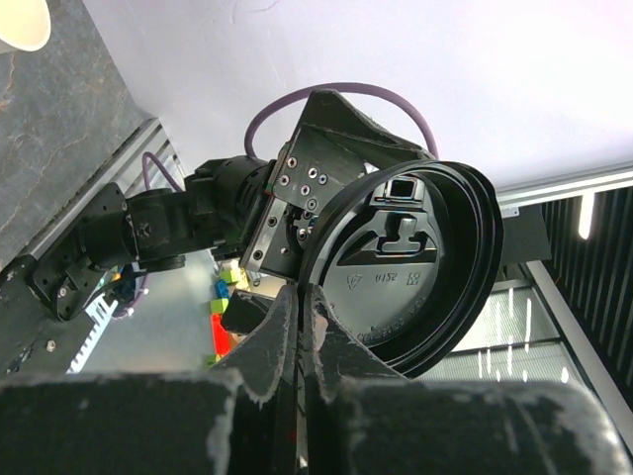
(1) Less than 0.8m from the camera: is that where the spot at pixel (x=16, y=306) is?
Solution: yes
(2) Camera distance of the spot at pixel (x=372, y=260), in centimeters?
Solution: The camera is 16.5cm from the spot at pixel (x=372, y=260).
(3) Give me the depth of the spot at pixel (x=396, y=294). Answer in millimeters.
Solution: Around 175mm.
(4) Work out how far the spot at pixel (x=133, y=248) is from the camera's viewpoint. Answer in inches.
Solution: 18.7in.
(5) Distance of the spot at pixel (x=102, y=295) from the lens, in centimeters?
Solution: Somewhere near 51.5cm.
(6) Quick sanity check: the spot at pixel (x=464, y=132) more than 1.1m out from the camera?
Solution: no
